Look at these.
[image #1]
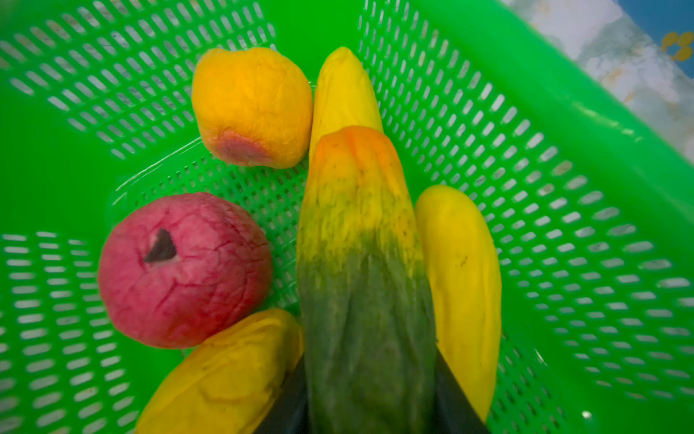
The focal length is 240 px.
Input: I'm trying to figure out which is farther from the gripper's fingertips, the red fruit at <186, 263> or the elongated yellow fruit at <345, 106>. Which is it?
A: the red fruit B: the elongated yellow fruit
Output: B
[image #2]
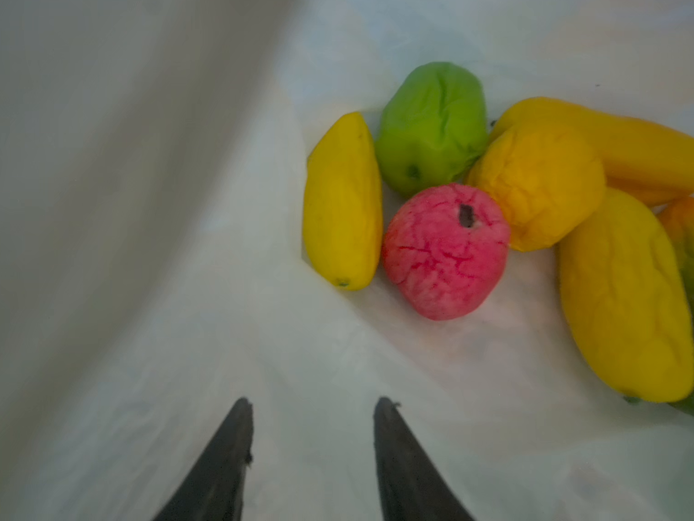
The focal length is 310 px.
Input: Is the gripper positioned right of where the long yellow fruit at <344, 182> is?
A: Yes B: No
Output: B
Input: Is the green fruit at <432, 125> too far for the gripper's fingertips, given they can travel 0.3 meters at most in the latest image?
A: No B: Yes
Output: A
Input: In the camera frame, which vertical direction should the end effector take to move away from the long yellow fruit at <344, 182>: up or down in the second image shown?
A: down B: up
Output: A
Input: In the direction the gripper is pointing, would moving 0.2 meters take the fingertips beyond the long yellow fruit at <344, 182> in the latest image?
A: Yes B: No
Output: A
